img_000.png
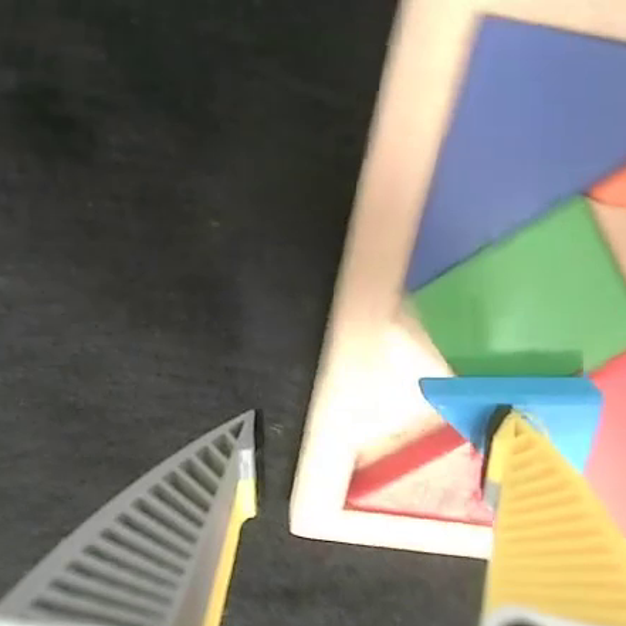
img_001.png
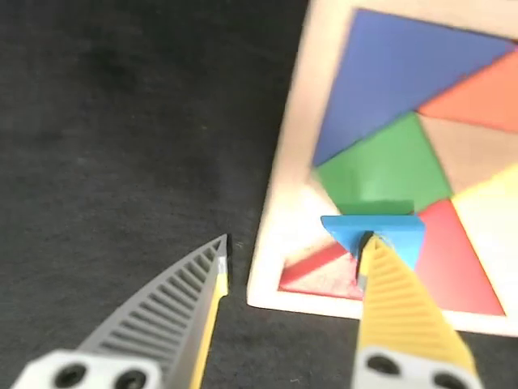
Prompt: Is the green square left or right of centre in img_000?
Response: right

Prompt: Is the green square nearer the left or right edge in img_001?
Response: right

